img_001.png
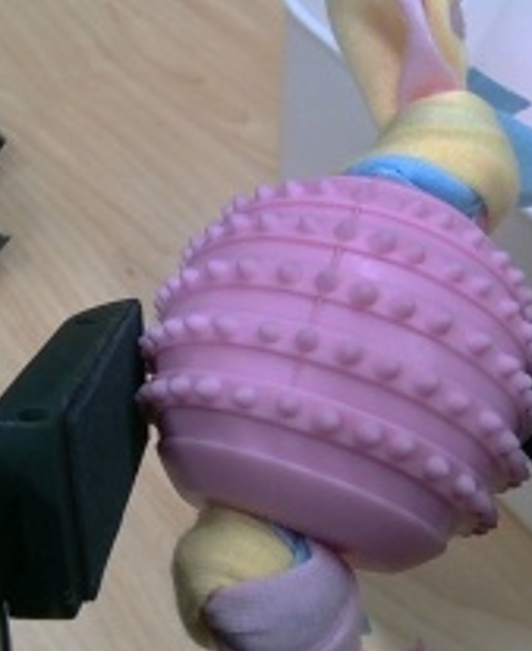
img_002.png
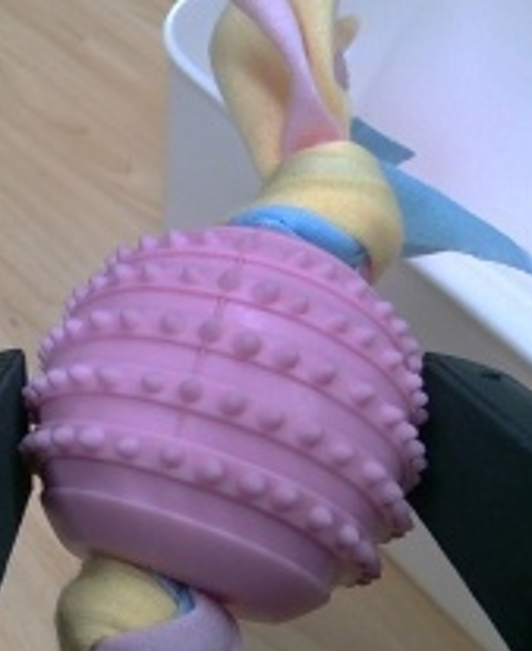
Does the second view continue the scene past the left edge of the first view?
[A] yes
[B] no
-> B
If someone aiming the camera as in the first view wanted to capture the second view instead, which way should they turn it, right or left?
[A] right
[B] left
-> A
